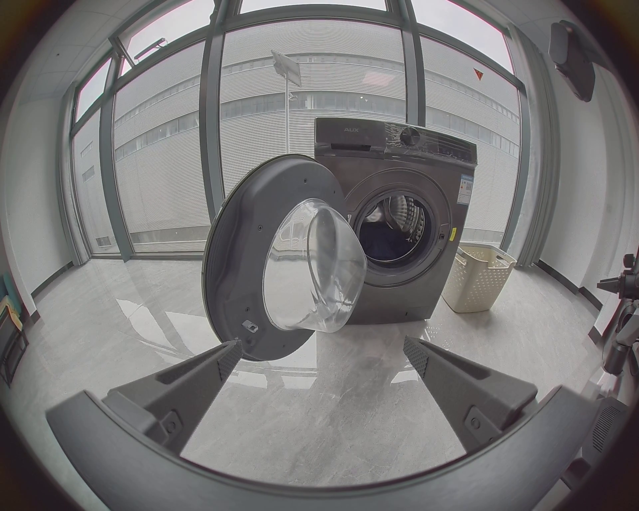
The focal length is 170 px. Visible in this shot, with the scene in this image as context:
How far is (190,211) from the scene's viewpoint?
4.237 ft

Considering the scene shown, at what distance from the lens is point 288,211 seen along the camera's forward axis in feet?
0.888

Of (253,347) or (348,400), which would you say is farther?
(348,400)

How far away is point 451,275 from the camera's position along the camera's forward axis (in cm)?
84.5

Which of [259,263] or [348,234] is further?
[348,234]

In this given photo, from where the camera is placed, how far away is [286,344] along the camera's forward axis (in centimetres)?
35.5

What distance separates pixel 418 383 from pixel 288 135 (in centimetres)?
156.5

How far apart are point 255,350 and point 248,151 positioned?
4.345ft

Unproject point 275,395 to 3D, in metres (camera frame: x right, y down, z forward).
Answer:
(-0.153, 0.492, 0.490)

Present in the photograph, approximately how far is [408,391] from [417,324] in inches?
14.61

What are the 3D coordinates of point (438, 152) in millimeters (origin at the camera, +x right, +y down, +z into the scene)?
(389, -332, 440)

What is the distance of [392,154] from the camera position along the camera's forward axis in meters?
0.460

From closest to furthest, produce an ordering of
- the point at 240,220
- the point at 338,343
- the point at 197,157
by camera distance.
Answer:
1. the point at 240,220
2. the point at 338,343
3. the point at 197,157

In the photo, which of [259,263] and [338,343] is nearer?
[259,263]

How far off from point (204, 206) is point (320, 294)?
146.9cm

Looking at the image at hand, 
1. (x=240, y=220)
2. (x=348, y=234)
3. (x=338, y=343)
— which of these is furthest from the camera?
(x=338, y=343)

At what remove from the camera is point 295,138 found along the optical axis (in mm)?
1077

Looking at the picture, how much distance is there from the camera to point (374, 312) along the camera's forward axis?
0.749 m

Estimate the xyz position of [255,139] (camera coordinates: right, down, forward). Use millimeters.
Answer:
(-461, -841, 1072)

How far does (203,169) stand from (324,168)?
115.6 centimetres

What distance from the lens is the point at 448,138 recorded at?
0.422 m

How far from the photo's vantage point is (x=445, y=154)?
439 mm

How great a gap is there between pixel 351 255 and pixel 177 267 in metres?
1.616
